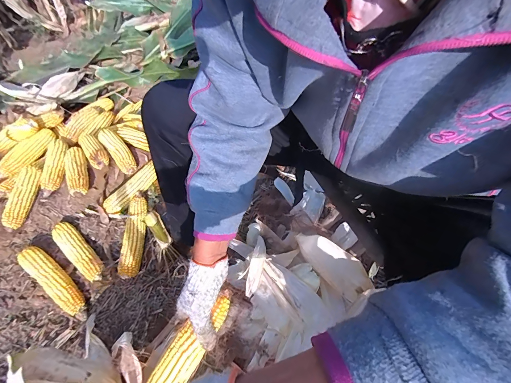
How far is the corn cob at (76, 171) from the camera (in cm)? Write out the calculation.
Edge pixels: (73, 146), (78, 192)
Physical size ≈ 13.4 cm
Size in pixels = √((78 - 73)² + (192 - 146)²) = 46 px
Focal length ≈ 280 px
Distance = focal length · physical size / size in pixels = 280 · 13.4 / 46 = 81.6 cm
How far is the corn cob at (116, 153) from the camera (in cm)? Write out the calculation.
Edge pixels: (102, 128), (134, 172)
Physical size ≈ 16.9 cm
Size in pixels = √((134 - 102)² + (172 - 128)²) = 54 px
Distance = focal length · physical size / size in pixels = 280 · 16.9 / 54 = 87.6 cm
